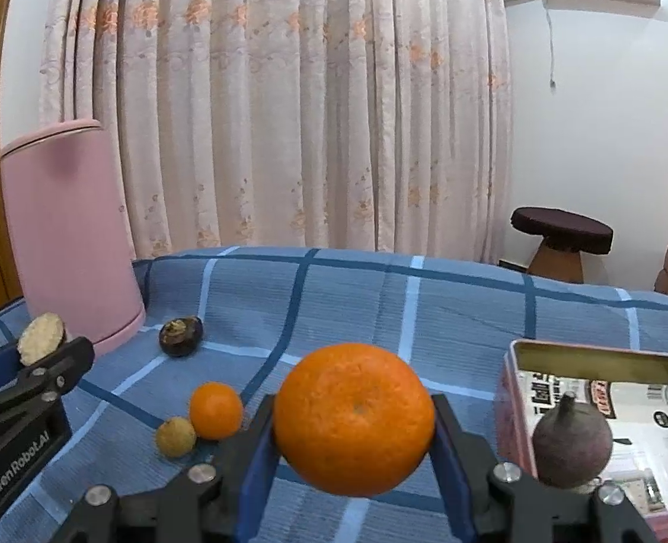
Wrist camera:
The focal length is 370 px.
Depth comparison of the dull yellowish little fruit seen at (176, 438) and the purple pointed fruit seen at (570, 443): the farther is the dull yellowish little fruit.
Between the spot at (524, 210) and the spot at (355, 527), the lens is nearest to the spot at (355, 527).
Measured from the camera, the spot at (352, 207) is 1.397 meters away.
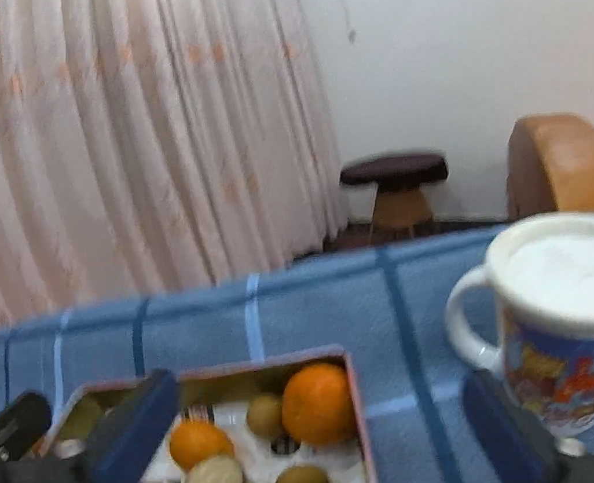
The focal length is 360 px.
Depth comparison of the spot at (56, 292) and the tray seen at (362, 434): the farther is the spot at (56, 292).
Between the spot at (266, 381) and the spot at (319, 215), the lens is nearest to the spot at (266, 381).
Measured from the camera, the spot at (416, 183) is 1.839 meters away.
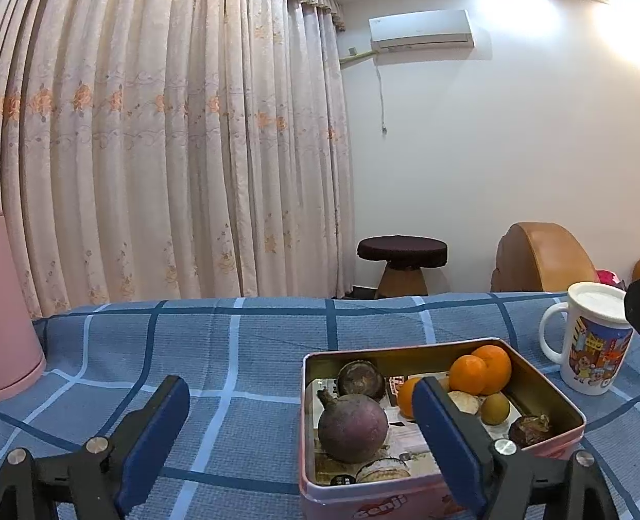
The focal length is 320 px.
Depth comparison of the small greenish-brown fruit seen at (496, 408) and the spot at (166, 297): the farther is the spot at (166, 297).
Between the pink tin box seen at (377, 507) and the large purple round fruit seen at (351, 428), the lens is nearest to the pink tin box.
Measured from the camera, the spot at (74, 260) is 0.836 meters away.
